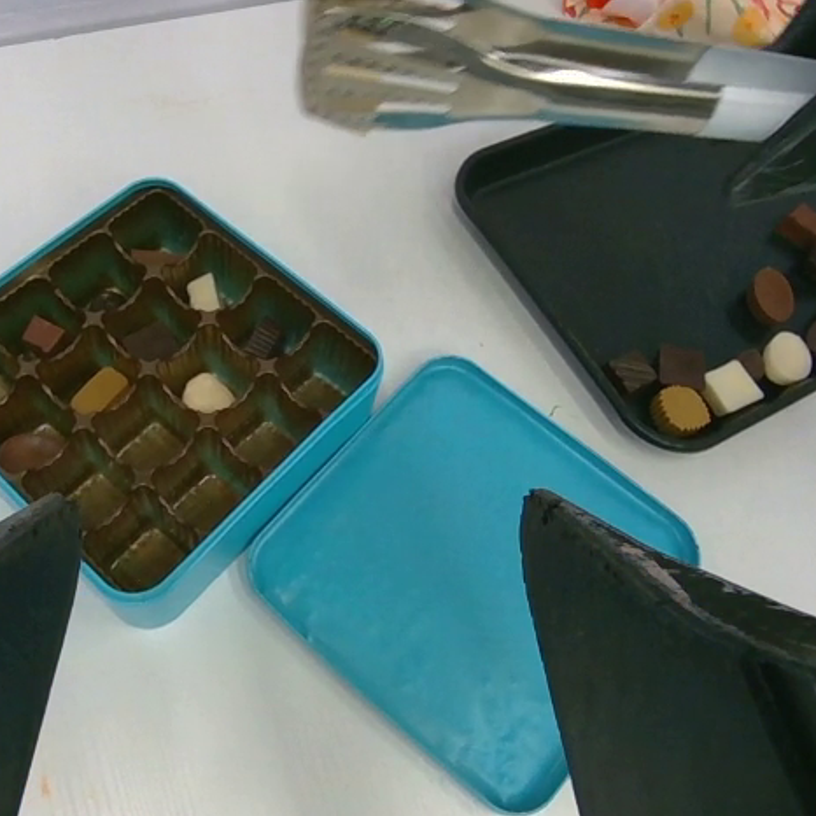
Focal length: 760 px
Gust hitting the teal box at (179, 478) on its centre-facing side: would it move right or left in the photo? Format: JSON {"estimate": "left"}
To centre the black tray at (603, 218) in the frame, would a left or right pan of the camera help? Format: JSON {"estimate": "right"}
